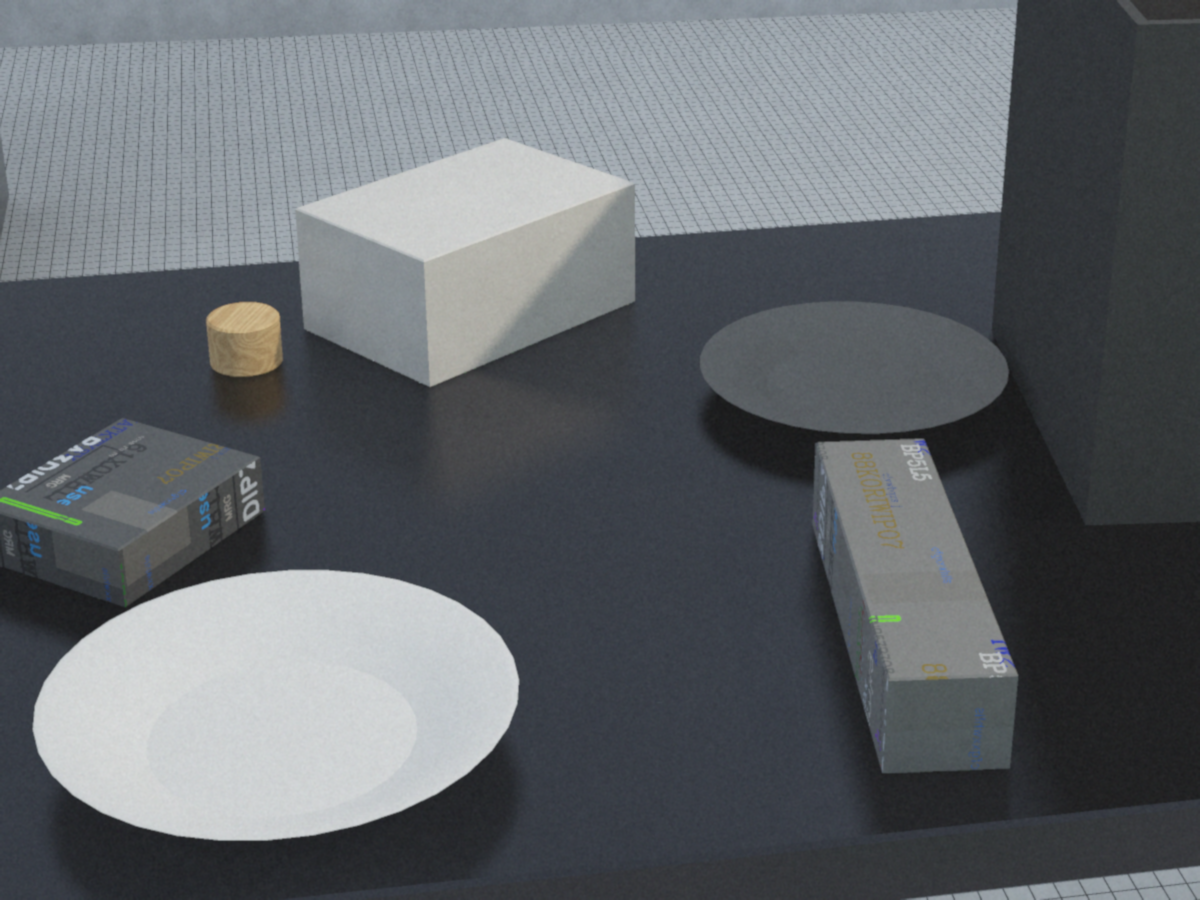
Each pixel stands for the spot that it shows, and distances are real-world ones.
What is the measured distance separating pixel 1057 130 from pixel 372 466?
33.9 centimetres

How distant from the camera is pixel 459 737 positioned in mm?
808

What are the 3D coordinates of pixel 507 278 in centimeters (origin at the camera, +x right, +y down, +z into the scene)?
(-4.5, -8.4, 110.5)

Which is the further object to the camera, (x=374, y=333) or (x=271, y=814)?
(x=374, y=333)

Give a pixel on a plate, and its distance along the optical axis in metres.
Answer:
(275,705), 0.844 metres

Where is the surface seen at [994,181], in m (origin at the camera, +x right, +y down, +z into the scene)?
(0.582, -0.396, 3.335)

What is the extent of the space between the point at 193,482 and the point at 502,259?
22.0 cm

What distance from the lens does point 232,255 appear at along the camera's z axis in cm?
311.0

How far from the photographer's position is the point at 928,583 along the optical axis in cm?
84.6

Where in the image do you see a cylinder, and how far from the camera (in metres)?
[244,339], 1.094 metres

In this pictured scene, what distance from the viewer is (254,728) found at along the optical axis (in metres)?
0.831

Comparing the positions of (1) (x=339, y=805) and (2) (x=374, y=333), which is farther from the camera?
(2) (x=374, y=333)

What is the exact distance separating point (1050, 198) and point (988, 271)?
0.201m

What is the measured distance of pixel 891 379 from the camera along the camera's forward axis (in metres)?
1.086

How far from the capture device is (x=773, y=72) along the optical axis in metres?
3.795

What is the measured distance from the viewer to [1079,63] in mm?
954

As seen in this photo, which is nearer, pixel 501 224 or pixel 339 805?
pixel 339 805

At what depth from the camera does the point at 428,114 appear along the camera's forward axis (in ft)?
11.884

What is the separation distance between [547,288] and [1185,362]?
1.097 feet
